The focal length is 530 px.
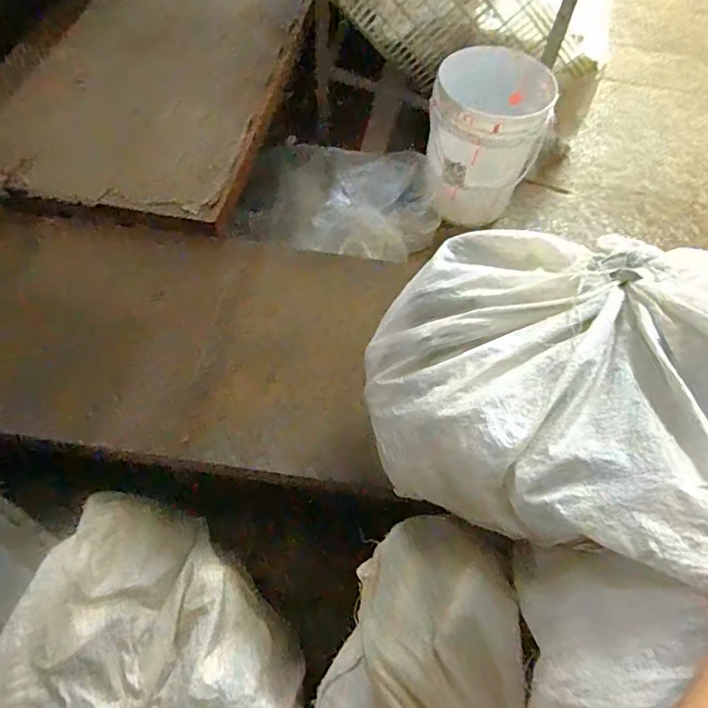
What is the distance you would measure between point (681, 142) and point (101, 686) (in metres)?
2.26

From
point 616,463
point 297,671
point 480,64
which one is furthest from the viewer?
point 480,64

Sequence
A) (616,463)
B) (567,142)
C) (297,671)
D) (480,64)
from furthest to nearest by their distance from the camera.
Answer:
(567,142) → (480,64) → (297,671) → (616,463)

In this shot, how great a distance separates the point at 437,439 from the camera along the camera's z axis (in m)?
0.64

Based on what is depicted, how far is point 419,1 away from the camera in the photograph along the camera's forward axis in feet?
4.64

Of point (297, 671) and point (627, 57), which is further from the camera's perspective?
point (627, 57)

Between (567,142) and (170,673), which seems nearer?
(170,673)

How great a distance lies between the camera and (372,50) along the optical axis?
1570 millimetres

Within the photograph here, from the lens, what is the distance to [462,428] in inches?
24.60

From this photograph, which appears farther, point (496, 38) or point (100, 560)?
point (496, 38)

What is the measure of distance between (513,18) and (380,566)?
1.41 meters

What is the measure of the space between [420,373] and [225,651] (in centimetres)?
49.9

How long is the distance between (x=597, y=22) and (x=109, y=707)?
1.90m

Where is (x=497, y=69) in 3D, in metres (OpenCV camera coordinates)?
(0.377, -0.746, 1.390)

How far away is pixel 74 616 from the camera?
0.77 m

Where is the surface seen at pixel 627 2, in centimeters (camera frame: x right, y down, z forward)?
(108.2, -139.3, 209.6)

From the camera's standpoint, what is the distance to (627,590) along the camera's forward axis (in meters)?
0.49

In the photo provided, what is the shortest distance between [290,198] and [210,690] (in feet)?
4.08

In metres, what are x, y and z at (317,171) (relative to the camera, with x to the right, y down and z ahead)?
(-0.107, -0.537, 1.559)

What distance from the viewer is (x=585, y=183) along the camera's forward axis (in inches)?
68.34

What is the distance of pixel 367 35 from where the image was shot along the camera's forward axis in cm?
152.2

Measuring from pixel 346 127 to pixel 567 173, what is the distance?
753mm

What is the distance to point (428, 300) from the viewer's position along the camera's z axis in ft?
2.38
